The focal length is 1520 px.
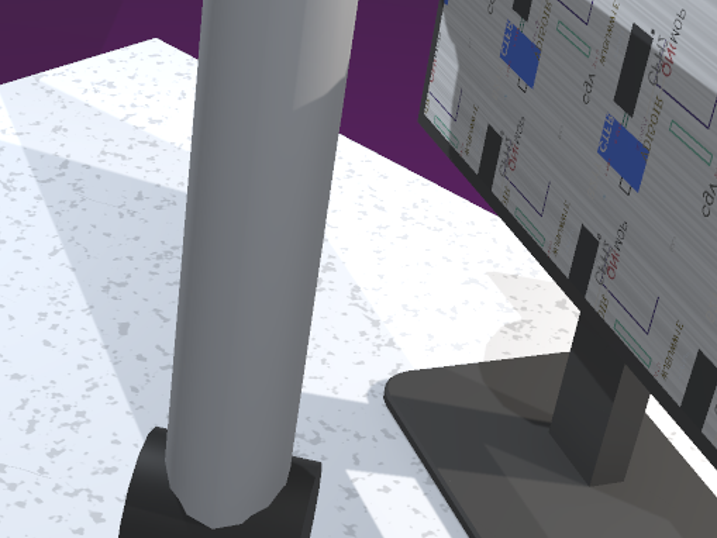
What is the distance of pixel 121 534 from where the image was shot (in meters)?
0.717

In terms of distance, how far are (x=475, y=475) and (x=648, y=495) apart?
0.358 feet

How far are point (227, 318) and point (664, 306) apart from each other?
295 mm

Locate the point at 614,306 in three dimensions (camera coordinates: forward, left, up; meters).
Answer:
(0.886, -0.148, -0.022)

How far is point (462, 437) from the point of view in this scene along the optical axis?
0.974 metres

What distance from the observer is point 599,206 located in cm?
89.2

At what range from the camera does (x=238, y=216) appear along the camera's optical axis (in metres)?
0.618

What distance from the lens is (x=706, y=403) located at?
31.92 inches

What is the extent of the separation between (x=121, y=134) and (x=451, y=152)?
340 mm

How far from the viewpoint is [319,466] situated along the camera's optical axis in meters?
0.743

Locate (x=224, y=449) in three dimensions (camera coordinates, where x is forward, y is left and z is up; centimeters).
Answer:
(68.6, 6.1, -8.2)

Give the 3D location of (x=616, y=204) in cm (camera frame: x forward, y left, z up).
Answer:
(87.5, -14.7, 3.7)

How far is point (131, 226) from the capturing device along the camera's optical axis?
1.154 meters

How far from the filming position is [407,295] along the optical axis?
112.7 centimetres

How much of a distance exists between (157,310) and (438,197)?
0.299 metres

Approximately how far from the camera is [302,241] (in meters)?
0.633
